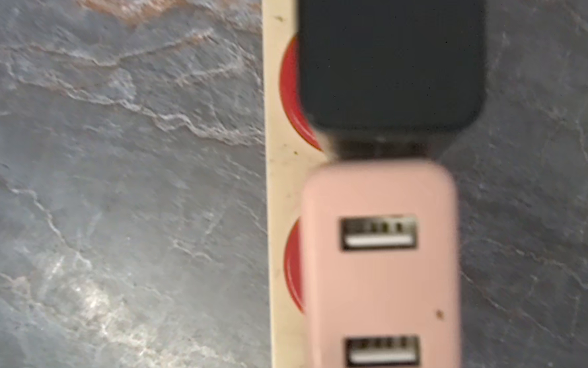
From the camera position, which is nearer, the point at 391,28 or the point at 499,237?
the point at 391,28

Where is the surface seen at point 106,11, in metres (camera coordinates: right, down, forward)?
(-0.057, -0.050, 0.163)

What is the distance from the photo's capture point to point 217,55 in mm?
157

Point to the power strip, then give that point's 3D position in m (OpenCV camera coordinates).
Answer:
[282, 181], at (-0.002, 0.000, 0.131)

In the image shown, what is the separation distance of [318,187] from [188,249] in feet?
0.30

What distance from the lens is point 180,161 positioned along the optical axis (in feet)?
0.51

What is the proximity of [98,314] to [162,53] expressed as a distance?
0.270ft

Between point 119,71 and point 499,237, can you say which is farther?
point 119,71

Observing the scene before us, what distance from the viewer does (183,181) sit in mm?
156

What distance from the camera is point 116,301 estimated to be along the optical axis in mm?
157

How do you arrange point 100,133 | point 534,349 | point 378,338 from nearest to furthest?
point 378,338 < point 534,349 < point 100,133

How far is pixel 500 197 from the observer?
0.14 meters

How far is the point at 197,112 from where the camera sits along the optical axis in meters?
0.16

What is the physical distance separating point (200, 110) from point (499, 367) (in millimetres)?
127

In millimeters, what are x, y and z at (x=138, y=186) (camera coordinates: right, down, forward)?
(-49, 2, 158)

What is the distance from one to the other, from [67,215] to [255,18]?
8.6 centimetres

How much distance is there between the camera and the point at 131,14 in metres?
0.16

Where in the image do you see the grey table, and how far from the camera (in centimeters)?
[14, 268], 16.3 centimeters

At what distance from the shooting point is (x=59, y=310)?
0.16 metres
